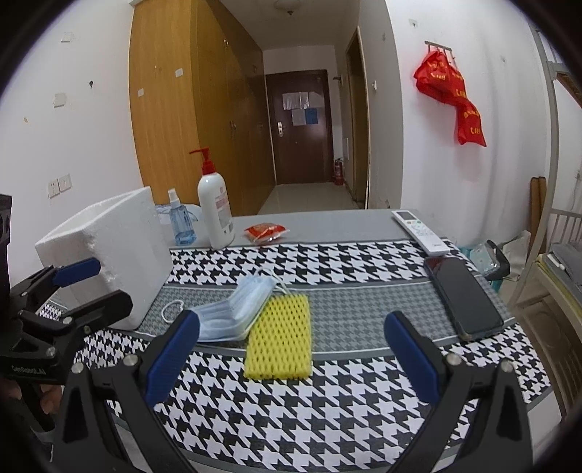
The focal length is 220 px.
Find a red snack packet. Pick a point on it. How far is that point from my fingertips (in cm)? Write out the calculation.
Where the fingertips would meet: at (293, 309), depth ≈ 12.9 cm
Red snack packet: at (266, 232), depth ≈ 42.1 cm
Forward = object depth - fingertip depth = 42.1 - 12.9 = 29.2 cm
Right of the fingertips ≈ -4.9 cm
Down from the fingertips ≈ -6.5 cm
Total distance = sqrt(forward^2 + right^2 + down^2) = sqrt(29.2^2 + (-4.9)^2 + (-6.5)^2) = 30.3 cm
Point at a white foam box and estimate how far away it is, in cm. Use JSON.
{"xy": [109, 251], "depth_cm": 20.9}
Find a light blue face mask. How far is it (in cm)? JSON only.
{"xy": [233, 309], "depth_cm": 22.1}
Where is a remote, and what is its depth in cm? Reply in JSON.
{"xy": [420, 232], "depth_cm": 38.0}
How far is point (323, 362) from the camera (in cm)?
20.2
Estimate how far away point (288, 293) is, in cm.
28.1
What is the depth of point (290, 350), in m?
0.20
